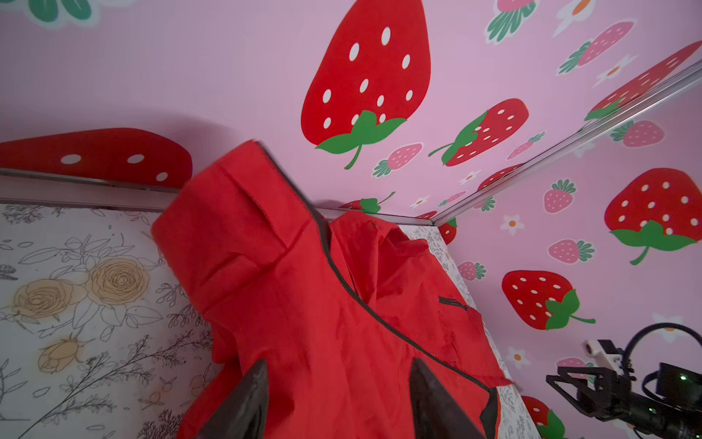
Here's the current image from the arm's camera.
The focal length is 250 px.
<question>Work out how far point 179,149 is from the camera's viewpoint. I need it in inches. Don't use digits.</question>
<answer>nine inches</answer>
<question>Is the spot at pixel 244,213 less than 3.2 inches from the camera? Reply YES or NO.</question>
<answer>NO</answer>
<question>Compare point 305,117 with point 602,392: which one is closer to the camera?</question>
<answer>point 305,117</answer>
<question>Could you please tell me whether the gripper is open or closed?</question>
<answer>It is open.</answer>
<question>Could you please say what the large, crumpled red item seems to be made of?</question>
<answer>It seems to be made of fabric.</answer>
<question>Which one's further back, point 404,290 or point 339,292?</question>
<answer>point 404,290</answer>
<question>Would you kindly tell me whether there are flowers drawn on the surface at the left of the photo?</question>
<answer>Yes, there are flowers drawn on that surface.</answer>
